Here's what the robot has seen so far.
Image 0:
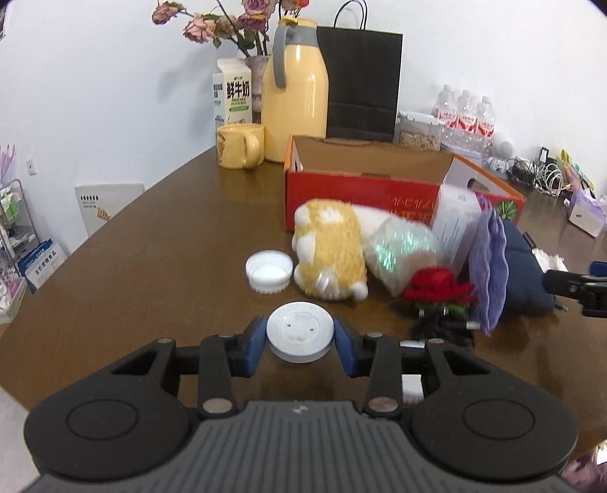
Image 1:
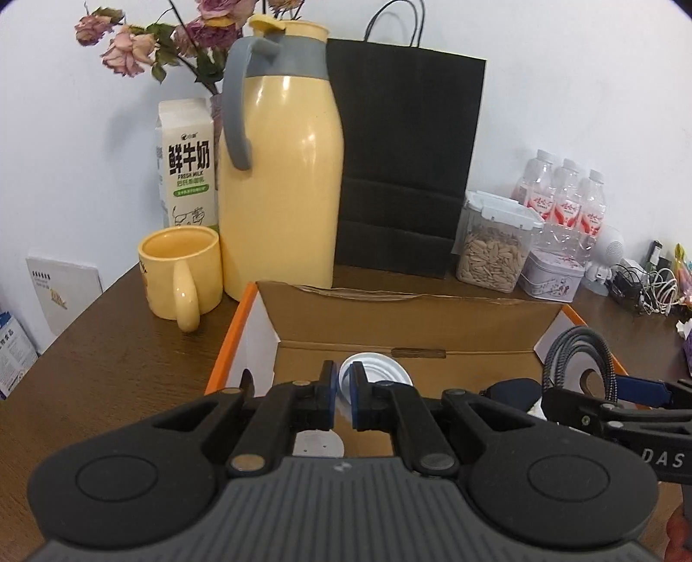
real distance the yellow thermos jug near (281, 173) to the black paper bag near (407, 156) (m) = 0.194
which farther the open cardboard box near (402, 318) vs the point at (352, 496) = open cardboard box near (402, 318)
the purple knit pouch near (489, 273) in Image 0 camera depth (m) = 0.174
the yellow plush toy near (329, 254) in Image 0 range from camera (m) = 0.205
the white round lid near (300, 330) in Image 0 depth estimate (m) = 0.143
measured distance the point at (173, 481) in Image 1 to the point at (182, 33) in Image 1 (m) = 0.507
